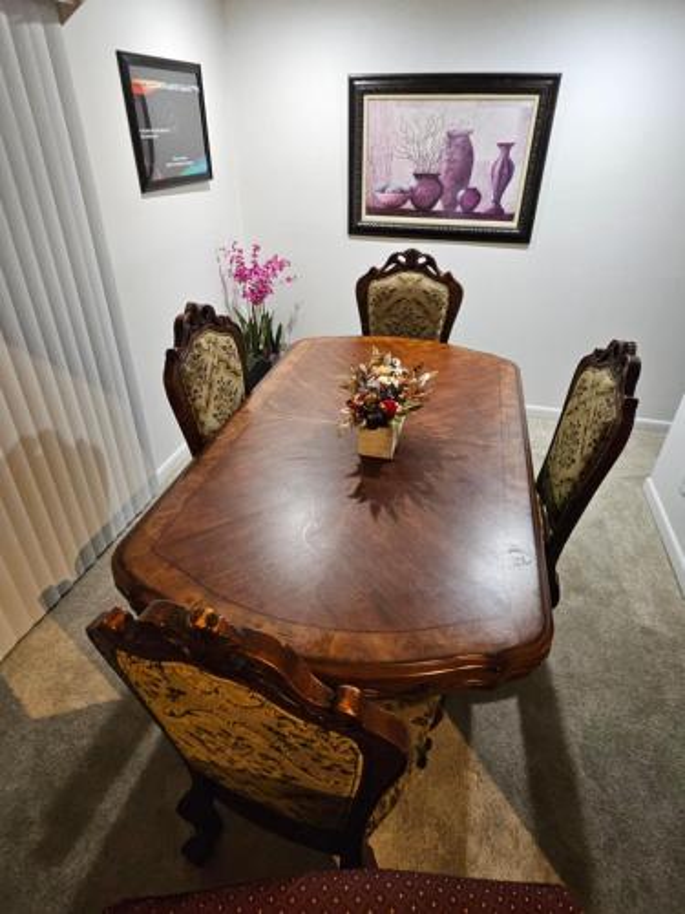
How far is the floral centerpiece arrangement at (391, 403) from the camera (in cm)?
137.4
